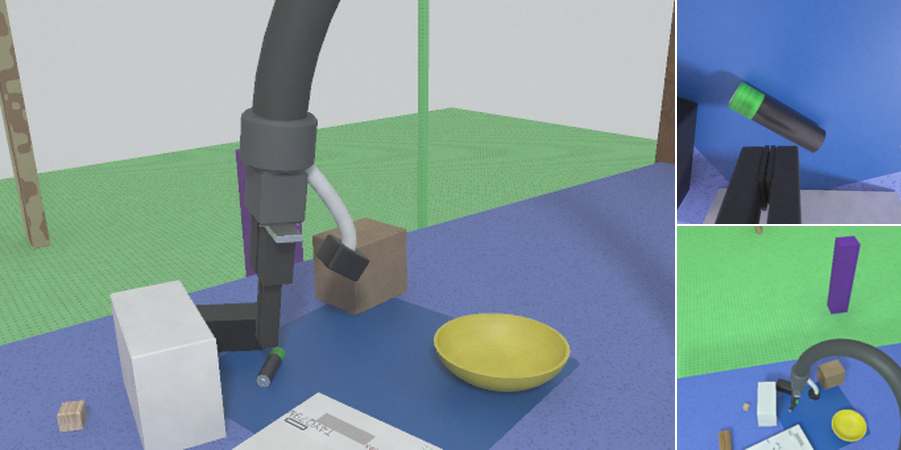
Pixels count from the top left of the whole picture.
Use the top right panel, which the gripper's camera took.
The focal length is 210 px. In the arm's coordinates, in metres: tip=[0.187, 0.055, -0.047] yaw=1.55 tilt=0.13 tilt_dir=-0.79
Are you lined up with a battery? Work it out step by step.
Battery: pixel (776, 118)
Where the gripper would land: (778, 130)
Offset right in the picture ≈ -0.001 m
Offset up in the picture ≈ 0.007 m
Picture right, in the arm's axes = (cos(yaw), sin(yaw)) = (cos(1.55), sin(1.55)) = (0.021, 1.000)
Picture up, in the arm's axes = (-sin(yaw), cos(yaw)) = (-1.000, 0.021)
Move = offset right * picture right + offset up * picture up = -0.001 * (0.021, 1.000) + 0.007 * (-1.000, 0.021) = (-0.007, -0.001) m
Goal = tip + move = (0.187, 0.055) + (-0.007, -0.001) = (0.180, 0.054) m
Length of the move = sqrt((-0.007)^2 + (-0.001)^2) = 0.007 m
Lined up (within 0.02 m)? 0.007 < 0.02, so yes
